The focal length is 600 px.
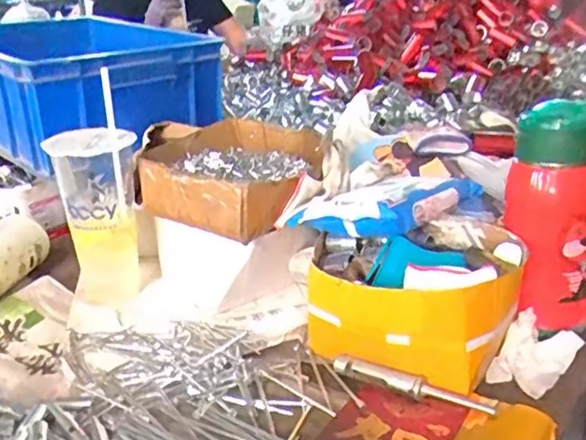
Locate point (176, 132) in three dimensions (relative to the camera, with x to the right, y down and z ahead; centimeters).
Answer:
(-15.8, -11.8, 81.1)

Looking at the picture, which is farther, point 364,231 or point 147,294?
point 147,294

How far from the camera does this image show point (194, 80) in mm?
864

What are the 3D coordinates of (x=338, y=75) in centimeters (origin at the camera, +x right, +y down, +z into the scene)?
(8.8, -28.2, 117.6)

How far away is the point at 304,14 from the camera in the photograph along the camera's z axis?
2.776 meters

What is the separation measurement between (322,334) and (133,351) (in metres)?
0.178

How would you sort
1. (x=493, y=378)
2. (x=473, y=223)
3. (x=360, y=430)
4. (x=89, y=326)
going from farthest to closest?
(x=89, y=326) > (x=473, y=223) > (x=493, y=378) > (x=360, y=430)

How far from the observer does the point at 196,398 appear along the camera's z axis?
49.0 cm

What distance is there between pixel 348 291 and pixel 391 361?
70 millimetres

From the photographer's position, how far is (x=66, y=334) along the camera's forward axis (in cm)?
59.7

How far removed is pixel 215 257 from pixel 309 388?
0.681ft

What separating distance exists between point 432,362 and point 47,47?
994 mm

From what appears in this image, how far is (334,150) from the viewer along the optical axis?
621 mm

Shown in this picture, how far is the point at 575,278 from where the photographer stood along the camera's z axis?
0.520 metres

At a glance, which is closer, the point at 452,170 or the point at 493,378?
the point at 493,378

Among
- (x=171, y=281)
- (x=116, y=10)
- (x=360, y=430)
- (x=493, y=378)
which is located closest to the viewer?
(x=360, y=430)

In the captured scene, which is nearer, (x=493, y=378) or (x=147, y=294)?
(x=493, y=378)

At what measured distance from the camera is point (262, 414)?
1.552 ft

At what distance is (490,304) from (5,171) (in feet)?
2.326

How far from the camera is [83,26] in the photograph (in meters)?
1.158

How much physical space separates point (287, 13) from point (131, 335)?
2420 mm

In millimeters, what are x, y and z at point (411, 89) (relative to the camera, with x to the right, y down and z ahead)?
(215, -237, 1100)

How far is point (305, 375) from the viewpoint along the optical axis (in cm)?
51.9
